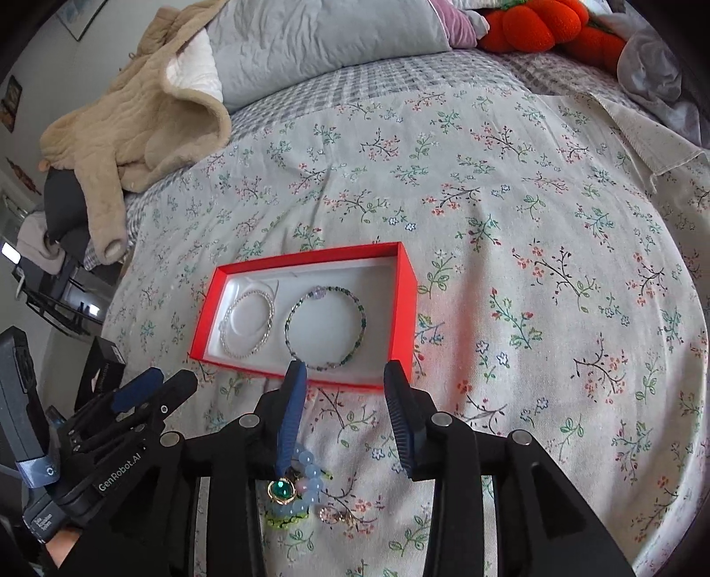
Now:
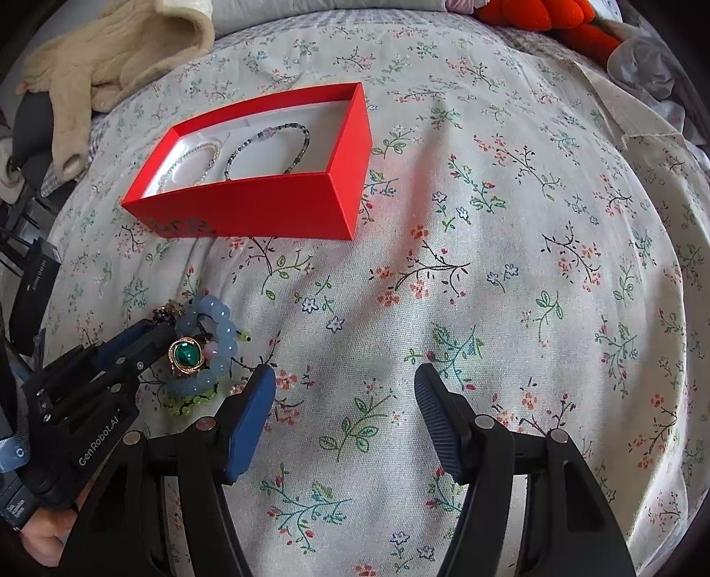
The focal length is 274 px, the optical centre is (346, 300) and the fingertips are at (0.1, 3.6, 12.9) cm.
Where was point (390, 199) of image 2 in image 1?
[439, 349]
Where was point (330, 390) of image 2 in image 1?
[396, 511]
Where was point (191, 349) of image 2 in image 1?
[285, 487]
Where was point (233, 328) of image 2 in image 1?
[318, 470]
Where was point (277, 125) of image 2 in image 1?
[326, 284]
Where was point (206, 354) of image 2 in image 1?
[297, 489]
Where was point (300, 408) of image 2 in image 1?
[374, 523]
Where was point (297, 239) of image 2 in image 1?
[361, 393]
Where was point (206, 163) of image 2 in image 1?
[263, 316]
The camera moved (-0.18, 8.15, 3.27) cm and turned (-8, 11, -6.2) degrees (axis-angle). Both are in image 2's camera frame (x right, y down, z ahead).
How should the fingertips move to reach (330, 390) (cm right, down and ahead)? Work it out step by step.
Same point in image 1: (396, 511)
Lens distortion: too large to triangulate
Depth by eye ≈ 13.6 cm
Right of the camera ≈ -0.8 cm
Down from the camera ≈ 4.7 cm
Offset = (right, down, depth) - fingertips = (-0.8, 4.7, 13.6) - (0.1, 3.6, 12.9) = (-0.9, 1.1, 0.7) cm
Between the fingers? maybe
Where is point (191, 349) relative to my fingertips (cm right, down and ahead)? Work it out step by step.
Same point in image 1: (285, 487)
Lens distortion: too large to triangulate
Depth by eye ≈ 14.2 cm
Right of the camera ≈ -9.3 cm
Down from the camera ≈ 3.0 cm
Offset = (right, down, depth) - fingertips = (-9.3, 3.0, 14.2) - (0.1, 3.6, 12.9) = (-9.4, -0.6, 1.3) cm
Between the fingers? no
